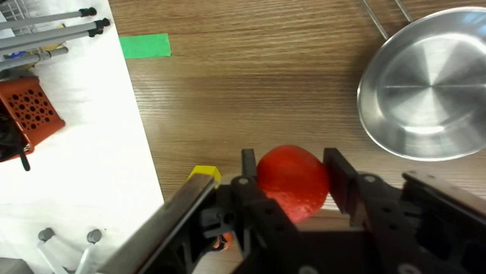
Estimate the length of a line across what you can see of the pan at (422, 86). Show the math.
Actual span ≈ 13.1 cm
Edges: (421, 18), (421, 160)
Apparent span = 160 − 18 = 142 px
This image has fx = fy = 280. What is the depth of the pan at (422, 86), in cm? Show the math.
Depth = focal length × actual span / apparent span = 280 × 13.1 / 142 = 25.8 cm
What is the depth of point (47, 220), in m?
1.678
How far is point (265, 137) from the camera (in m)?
0.322
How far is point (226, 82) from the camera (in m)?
0.302
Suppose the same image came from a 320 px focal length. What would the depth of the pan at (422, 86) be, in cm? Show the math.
Depth = focal length × actual span / apparent span = 320 × 13.1 / 142 = 29.5 cm
